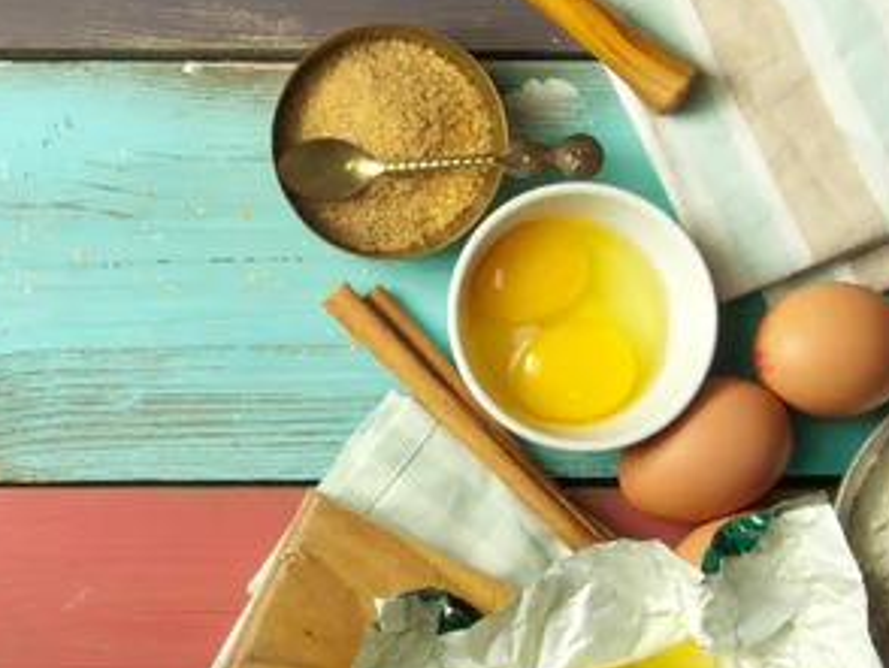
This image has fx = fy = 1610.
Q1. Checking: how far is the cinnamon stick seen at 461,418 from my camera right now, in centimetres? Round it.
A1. 55 cm

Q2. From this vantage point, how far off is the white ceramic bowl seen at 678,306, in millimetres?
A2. 543 mm

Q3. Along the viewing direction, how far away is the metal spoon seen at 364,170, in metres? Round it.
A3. 0.54 m

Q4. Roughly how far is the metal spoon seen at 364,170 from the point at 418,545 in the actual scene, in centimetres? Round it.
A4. 13 cm

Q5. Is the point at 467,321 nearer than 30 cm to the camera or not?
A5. No

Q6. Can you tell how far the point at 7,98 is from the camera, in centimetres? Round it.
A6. 57 cm

